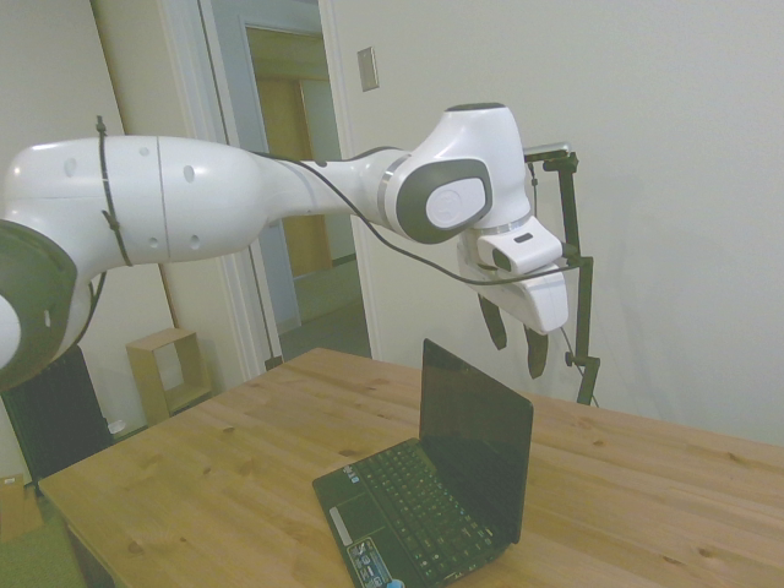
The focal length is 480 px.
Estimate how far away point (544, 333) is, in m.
0.595
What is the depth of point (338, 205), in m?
0.570
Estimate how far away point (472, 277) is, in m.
0.669
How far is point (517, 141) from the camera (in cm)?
51.5
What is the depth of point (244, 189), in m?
0.407
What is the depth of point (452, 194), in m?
0.482
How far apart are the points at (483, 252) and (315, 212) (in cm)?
19.9
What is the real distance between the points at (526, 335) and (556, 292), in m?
0.092
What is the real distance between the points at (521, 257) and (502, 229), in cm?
4.5
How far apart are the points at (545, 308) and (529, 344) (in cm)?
9.0
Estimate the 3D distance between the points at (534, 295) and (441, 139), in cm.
19.2
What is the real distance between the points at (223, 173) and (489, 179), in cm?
26.0
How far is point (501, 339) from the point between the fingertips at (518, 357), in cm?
4.1
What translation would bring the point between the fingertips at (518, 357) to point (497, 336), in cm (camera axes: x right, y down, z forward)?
-2.3, -2.7, 2.5
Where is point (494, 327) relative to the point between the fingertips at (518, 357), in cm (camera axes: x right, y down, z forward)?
-3.0, -4.0, 1.7
